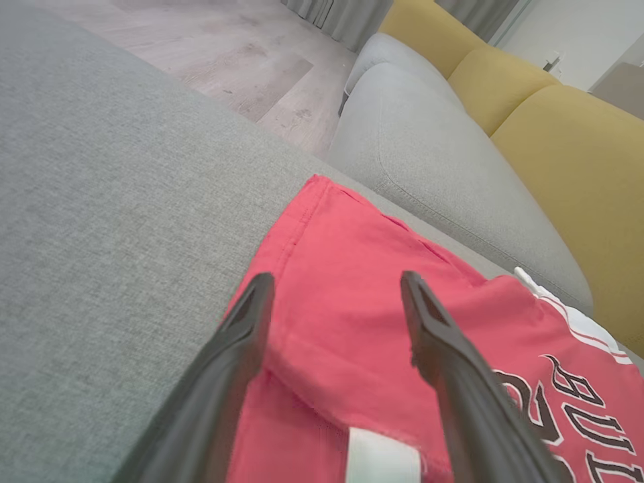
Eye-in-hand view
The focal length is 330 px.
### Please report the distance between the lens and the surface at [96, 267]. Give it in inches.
The camera is 5.3 inches from the surface at [96, 267].

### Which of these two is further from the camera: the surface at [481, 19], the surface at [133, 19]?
The surface at [481, 19], it's more distant.

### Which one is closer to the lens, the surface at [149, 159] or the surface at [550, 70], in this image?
That would be the surface at [149, 159].

